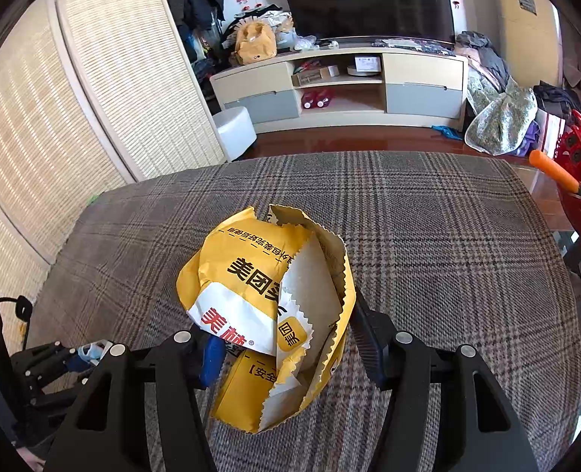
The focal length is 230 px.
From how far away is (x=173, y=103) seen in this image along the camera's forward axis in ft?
2.30

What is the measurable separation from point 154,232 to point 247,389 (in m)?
0.29

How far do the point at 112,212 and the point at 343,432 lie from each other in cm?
54.8

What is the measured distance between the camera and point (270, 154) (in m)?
1.19

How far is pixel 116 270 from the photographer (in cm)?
26.9

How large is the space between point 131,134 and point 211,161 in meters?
0.43

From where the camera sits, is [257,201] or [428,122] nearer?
[257,201]

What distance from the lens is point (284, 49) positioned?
3.400ft

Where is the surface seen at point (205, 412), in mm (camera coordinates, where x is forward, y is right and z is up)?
(136, -67, -140)

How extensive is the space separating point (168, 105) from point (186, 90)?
12.1 cm

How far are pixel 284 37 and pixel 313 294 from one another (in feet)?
5.06

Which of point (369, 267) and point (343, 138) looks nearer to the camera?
point (369, 267)

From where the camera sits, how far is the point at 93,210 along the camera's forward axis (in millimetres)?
454

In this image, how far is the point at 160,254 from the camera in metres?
0.27

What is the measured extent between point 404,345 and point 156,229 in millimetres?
339

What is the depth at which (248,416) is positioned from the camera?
7.4cm

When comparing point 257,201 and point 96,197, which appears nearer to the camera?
point 257,201

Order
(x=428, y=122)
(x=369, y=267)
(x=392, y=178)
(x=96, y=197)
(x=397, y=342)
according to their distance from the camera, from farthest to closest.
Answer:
(x=428, y=122) → (x=96, y=197) → (x=392, y=178) → (x=369, y=267) → (x=397, y=342)

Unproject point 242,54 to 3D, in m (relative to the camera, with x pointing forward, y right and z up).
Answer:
(0.971, -0.265, 1.003)

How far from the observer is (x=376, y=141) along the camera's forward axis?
1071mm

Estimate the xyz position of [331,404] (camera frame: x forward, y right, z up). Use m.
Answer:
(0.128, 0.028, -0.117)

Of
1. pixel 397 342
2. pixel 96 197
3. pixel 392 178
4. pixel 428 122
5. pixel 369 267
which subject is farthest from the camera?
pixel 428 122

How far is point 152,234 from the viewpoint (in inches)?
11.81
